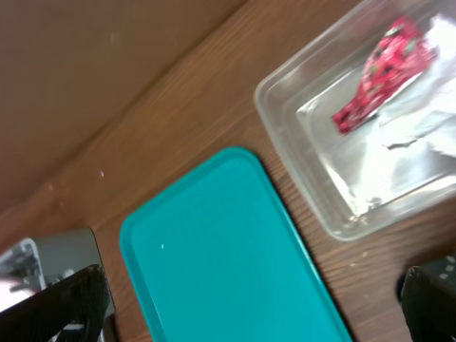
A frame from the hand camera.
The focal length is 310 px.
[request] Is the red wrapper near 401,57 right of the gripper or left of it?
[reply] Right.
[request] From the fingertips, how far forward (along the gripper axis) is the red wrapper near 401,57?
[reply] 10.8 in.
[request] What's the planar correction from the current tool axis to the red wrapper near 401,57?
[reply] Right 6.1 in; up 1.8 in.
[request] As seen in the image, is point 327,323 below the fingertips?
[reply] Yes.
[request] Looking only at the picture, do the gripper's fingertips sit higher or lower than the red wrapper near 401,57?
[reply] Lower.
